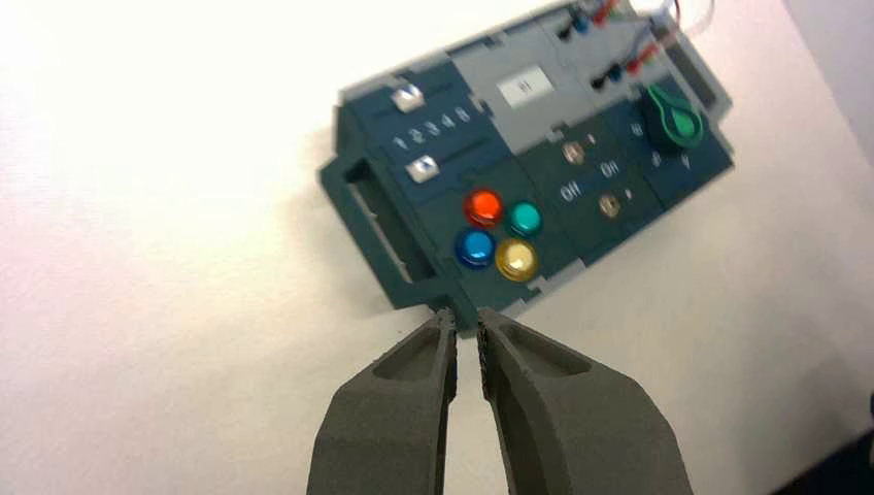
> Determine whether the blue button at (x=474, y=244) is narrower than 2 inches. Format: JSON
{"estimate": true}
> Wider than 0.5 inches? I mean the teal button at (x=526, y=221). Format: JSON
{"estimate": true}
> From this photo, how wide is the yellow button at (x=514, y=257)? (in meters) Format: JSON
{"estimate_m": 0.03}
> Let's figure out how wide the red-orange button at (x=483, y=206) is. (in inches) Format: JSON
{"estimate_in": 1}
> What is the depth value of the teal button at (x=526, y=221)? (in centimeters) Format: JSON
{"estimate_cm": 34}
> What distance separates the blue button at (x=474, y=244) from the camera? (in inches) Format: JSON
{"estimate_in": 13}
